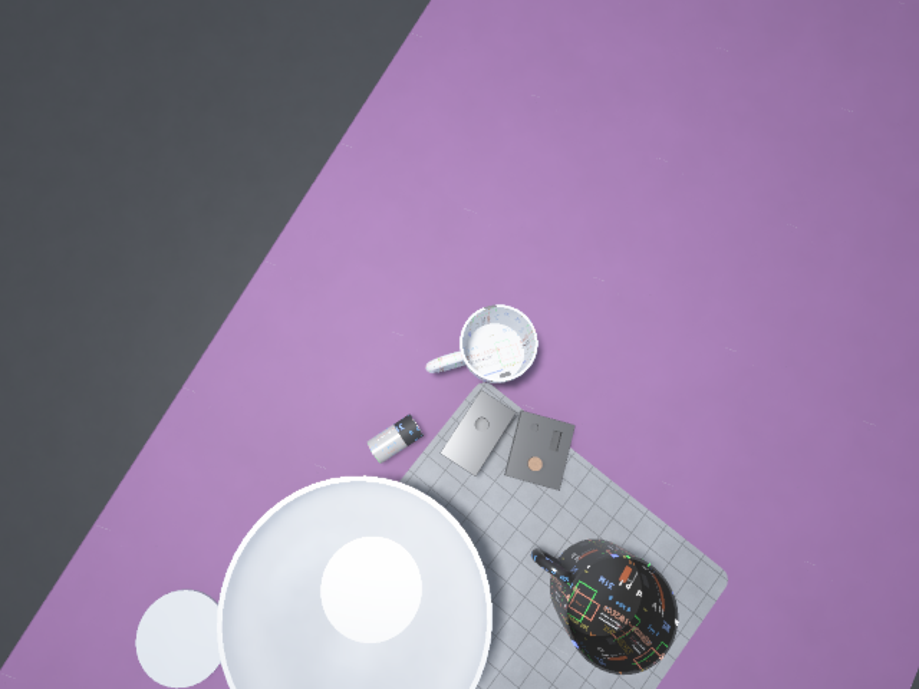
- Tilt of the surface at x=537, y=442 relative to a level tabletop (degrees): 0 degrees
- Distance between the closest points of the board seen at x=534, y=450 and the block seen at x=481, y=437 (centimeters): 0.6 centimeters
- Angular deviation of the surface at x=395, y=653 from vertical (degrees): 53 degrees
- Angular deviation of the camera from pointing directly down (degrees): 10 degrees
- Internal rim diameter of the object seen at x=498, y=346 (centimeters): 6.8 centimeters
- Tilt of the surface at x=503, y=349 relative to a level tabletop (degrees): 0 degrees
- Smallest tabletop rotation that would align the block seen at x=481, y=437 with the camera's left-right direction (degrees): 57 degrees
